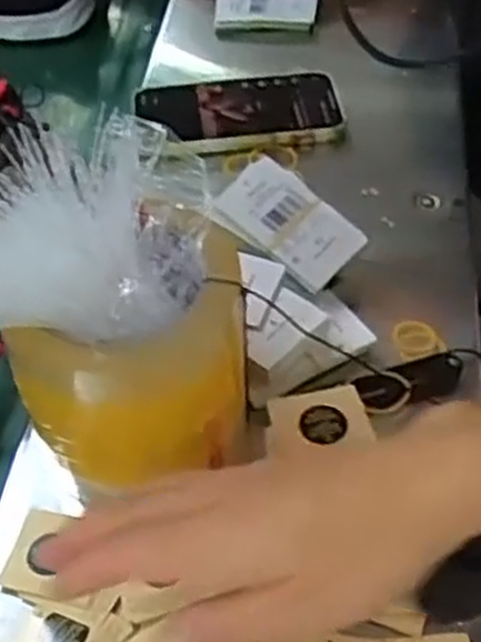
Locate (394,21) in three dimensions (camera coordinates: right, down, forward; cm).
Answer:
(13.0, -25.1, 77.0)

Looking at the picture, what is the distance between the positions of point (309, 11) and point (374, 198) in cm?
23.6

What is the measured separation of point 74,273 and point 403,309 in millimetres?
358

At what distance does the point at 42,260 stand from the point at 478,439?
17.4 cm

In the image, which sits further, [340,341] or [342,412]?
[340,341]

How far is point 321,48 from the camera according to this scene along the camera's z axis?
76.0cm

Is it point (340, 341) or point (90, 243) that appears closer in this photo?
point (90, 243)

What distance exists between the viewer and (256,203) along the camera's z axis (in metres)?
0.508

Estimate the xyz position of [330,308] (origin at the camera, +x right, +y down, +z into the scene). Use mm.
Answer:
(51, -7, 501)

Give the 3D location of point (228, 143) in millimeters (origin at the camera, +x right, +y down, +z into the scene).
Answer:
(-9, -121, 614)

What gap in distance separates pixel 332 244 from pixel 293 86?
207mm

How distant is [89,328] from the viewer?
1.142ft

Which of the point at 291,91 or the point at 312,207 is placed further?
the point at 291,91

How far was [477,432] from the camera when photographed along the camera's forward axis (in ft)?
0.957

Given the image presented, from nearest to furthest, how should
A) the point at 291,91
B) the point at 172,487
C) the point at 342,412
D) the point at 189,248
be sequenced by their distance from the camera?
the point at 172,487
the point at 189,248
the point at 342,412
the point at 291,91

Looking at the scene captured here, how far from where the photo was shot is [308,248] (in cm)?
50.2

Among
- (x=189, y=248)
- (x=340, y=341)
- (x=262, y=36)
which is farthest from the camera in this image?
(x=262, y=36)

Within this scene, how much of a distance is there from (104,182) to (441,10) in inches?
18.91

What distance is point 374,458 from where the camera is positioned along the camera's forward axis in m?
0.291

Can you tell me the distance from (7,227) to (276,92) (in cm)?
36.9

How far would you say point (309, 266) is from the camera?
498 millimetres

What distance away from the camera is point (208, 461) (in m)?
0.407

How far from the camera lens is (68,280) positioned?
1.116 feet
